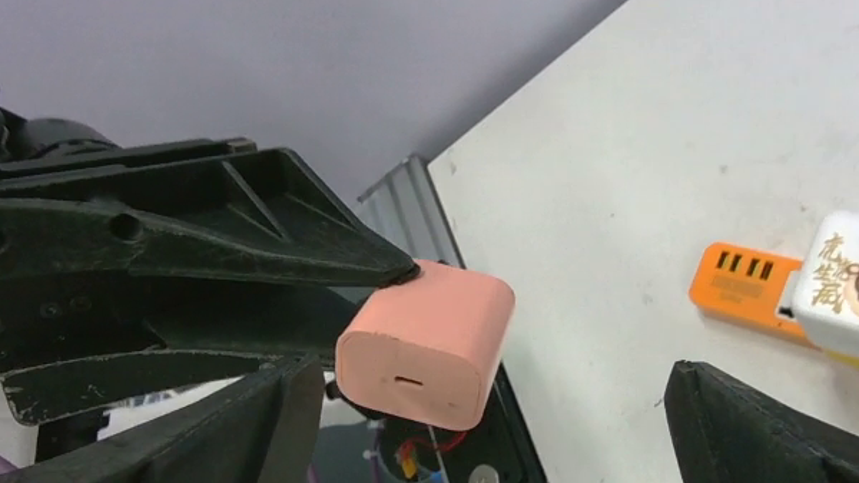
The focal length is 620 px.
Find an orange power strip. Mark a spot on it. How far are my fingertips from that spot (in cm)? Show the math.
Where the fingertips would meet: pixel (492, 369), depth ~ 14.9 cm
Orange power strip: pixel (740, 280), depth ~ 42.7 cm
Ahead = object depth - fingertip depth = 42.7 - 14.9 = 27.8 cm
Right of the fingertips ~ 16.5 cm
Down from the fingertips ~ -2.7 cm
Distance = sqrt(ahead**2 + right**2 + down**2) = sqrt(27.8**2 + 16.5**2 + (-2.7)**2) = 32.4 cm
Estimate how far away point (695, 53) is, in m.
0.547
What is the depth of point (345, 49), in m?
0.583
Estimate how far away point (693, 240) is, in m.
0.490
